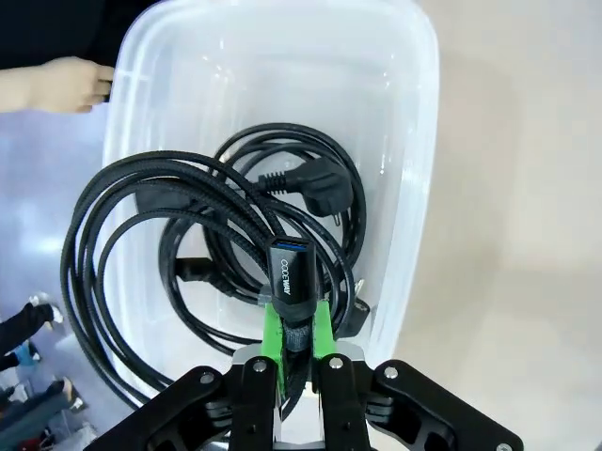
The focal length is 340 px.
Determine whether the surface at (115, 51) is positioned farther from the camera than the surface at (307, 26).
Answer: Yes
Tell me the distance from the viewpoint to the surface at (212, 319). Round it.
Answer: About 34 cm
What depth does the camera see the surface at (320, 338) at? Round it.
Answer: About 12 cm
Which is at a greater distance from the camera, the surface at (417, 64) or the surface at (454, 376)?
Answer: The surface at (454, 376)
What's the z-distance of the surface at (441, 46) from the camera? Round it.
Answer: About 24 cm
